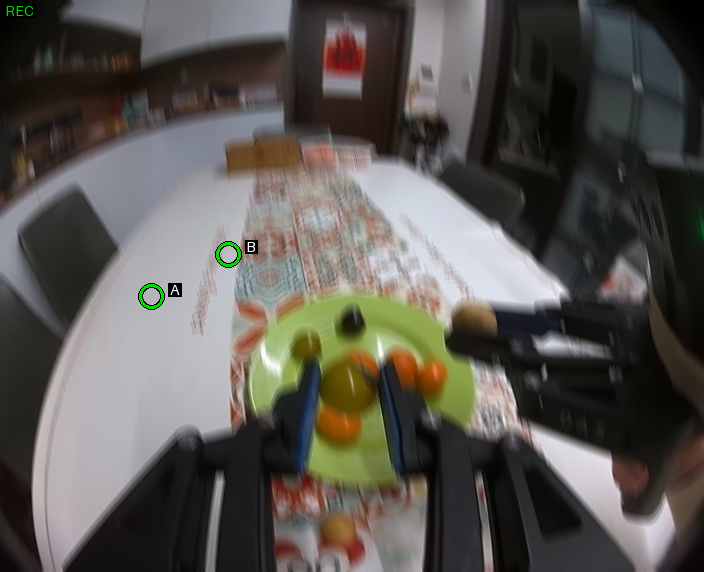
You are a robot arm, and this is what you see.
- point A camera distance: 12.8 inches.
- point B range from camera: 16.5 inches.
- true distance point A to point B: 5.9 inches.
